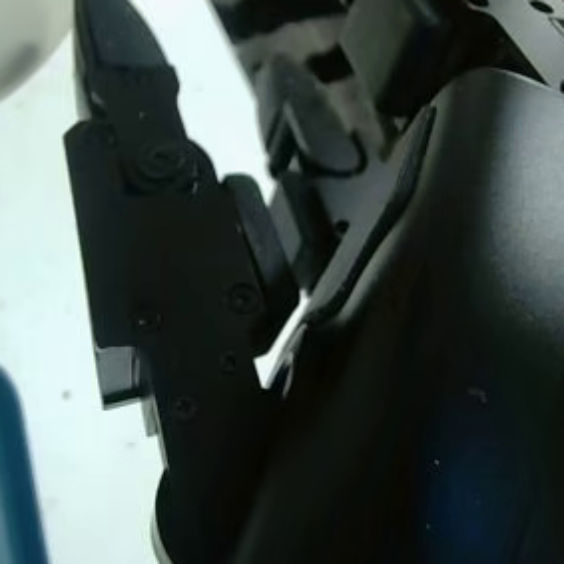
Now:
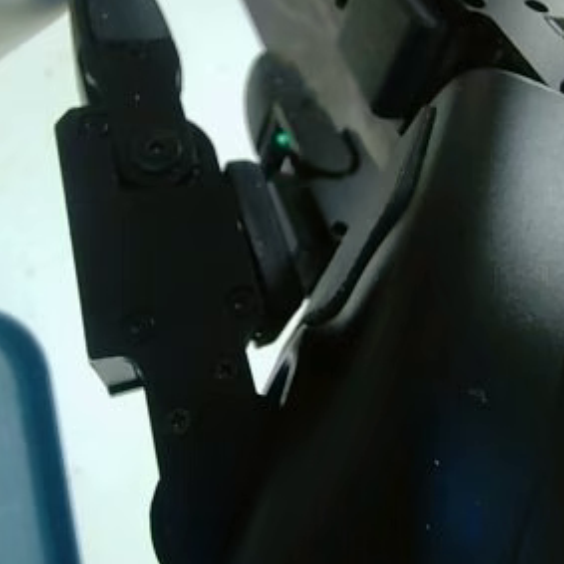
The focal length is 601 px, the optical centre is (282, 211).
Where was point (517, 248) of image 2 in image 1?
on the gripper
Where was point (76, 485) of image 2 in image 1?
[51, 516]
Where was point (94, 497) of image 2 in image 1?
[69, 527]
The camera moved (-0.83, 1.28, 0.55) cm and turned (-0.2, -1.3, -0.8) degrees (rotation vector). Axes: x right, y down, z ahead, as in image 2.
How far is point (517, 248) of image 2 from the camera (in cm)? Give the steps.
Same point in image 1: it moves with the camera, so can't triangulate
Estimated depth ~ 6.3 cm
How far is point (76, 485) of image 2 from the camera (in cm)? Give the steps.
Same point in image 1: (51, 516)
Lens distortion: small
Corrected for the turn = (51, 516) rotated by (0.2, 1.3, 0.8) degrees = (63, 508)
Shift in y = 508 - 485 = 23 px
Pixels from centre = 508 - 211 = 297 px
Depth = (focal length * move down - pixels from centre * move ahead) / shift = (601 * 1.28 - 297 * 0.55) / 23 = (769.28 - 163.35) / 23 = 605.93 / 23 = 26.3 cm
